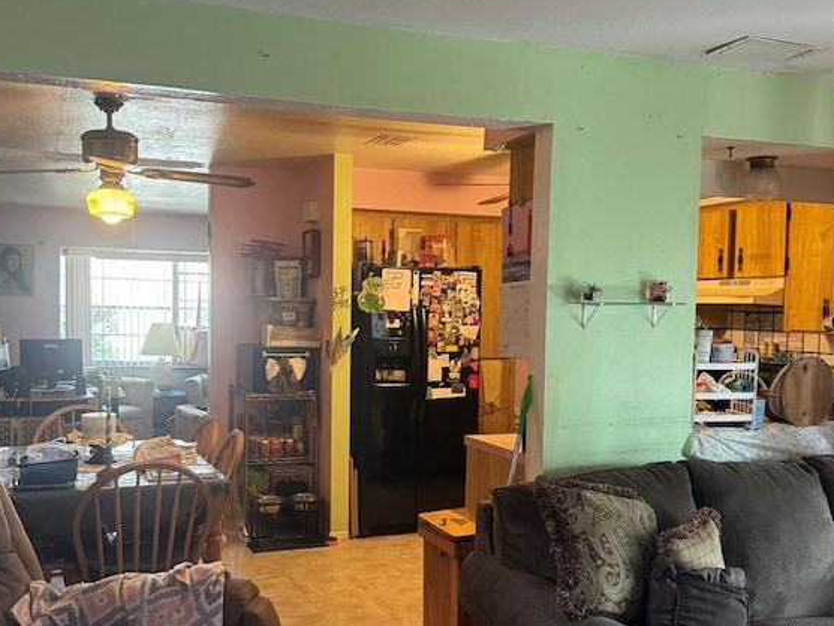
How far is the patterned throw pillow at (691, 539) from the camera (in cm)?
248.4
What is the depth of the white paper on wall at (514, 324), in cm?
328.1
